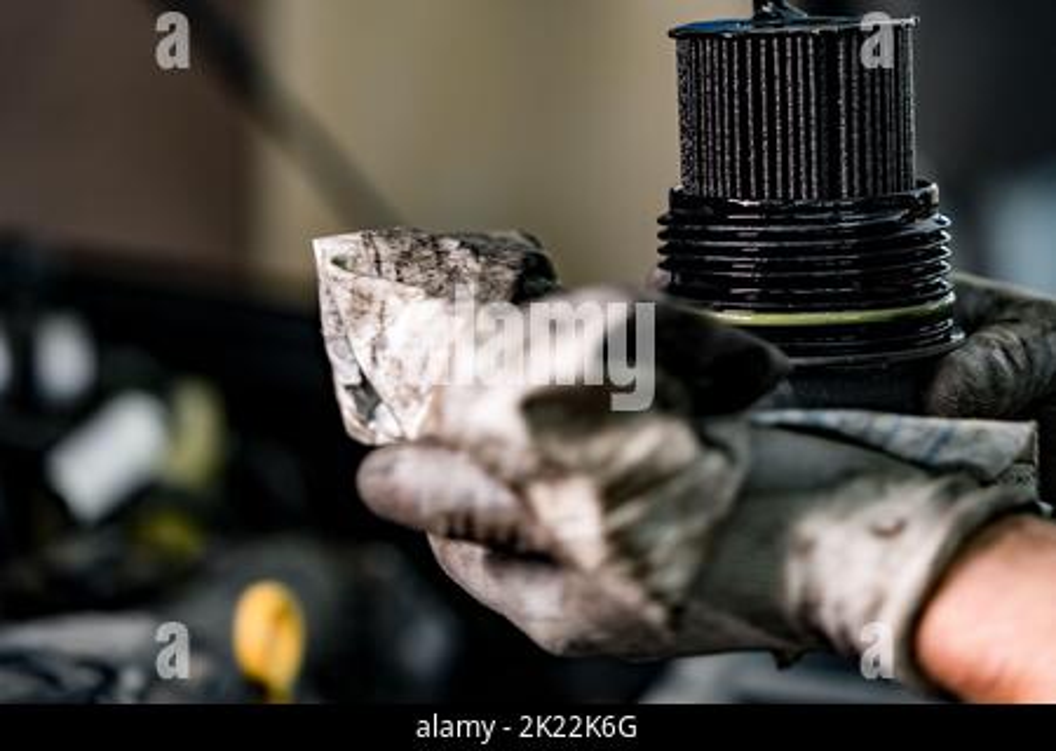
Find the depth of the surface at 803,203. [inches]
approximately 32.1in
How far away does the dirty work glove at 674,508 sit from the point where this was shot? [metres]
approximately 0.745m
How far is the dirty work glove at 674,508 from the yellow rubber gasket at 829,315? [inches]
approximately 4.0in
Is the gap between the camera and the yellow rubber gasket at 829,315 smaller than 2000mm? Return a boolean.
true
